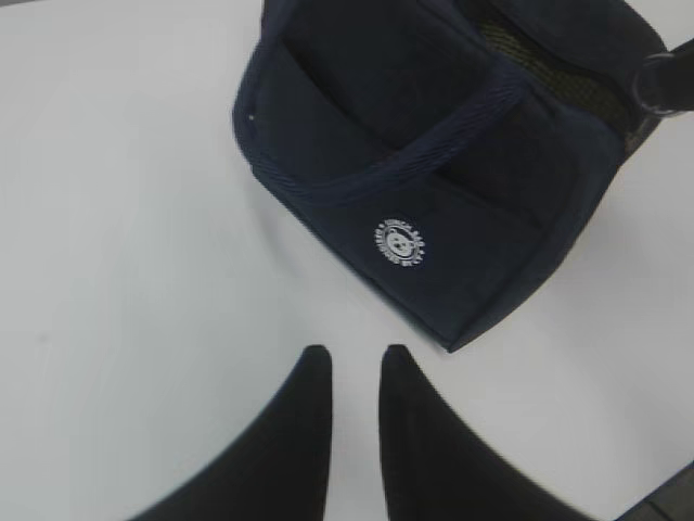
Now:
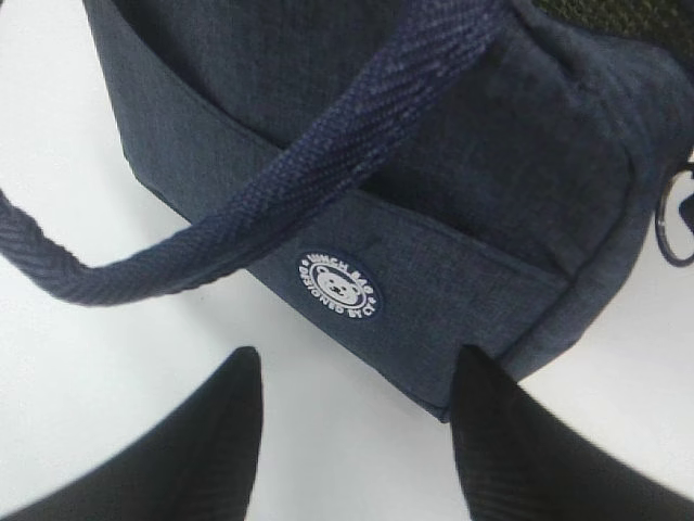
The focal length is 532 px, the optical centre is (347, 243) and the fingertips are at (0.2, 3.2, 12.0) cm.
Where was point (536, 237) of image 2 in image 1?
[527, 205]
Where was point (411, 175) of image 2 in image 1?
[465, 164]
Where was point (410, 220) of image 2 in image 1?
[457, 194]
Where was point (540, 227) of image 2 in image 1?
[530, 199]
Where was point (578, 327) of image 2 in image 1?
[547, 265]
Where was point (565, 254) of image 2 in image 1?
[543, 215]
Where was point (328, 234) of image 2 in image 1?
[403, 204]
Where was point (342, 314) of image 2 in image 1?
[397, 264]
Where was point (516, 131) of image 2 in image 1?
[524, 143]
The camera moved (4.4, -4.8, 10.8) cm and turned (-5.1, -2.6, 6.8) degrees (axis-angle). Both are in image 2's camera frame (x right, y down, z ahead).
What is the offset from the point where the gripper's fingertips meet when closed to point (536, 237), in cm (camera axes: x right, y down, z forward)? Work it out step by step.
Same point in image 1: (527, 205)
Lens distortion: small
With the camera's turn undone = (527, 205) rotated by (5.1, 2.6, -6.8) degrees = (548, 133)
Shift in y = 133 − 237 = -104 px
Pixels from centre = 133 − 243 = -110 px
Depth = (focal length × move down − pixels from centre × move ahead) / shift = (532 × (-4.8) − (-110) × 10.8) / (-104) = (-2553.6 − (-1188)) / (-104) = -1365.6 / (-104) = 13.1 cm
Right of the camera = (x − centre x) × depth / focal length = (536 − 347) × 13.1 / 532 = 4.7 cm
Down from the camera = (y − centre y) × depth / focal length = (237 − 243) × 13.1 / 532 = -0.1 cm
From the fingertips = (right, down, depth) − fingertips = (4.7, -0.1, 13.1) − (0.2, 3.2, 12.0) = (4.5, -3.3, 1.1) cm
Between the fingers? no
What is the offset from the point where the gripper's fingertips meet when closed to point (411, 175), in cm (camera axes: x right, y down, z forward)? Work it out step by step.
Same point in image 1: (465, 164)
Lens distortion: small
With the camera's turn undone = (465, 164) rotated by (5.1, 2.6, -6.8) degrees = (480, 98)
Shift in y = 98 − 175 = -77 px
Pixels from centre = 98 − 243 = -145 px
Depth = (focal length × move down − pixels from centre × move ahead) / shift = (532 × (-4.8) − (-145) × 10.8) / (-77) = (-2553.6 − (-1566)) / (-77) = -987.6 / (-77) = 12.8 cm
Right of the camera = (x − centre x) × depth / focal length = (411 − 347) × 12.8 / 532 = 1.5 cm
Down from the camera = (y − centre y) × depth / focal length = (175 − 243) × 12.8 / 532 = -1.6 cm
From the fingertips = (right, down, depth) − fingertips = (1.5, -1.6, 12.8) − (0.2, 3.2, 12.0) = (1.3, -4.8, 0.8) cm
Between the fingers? no
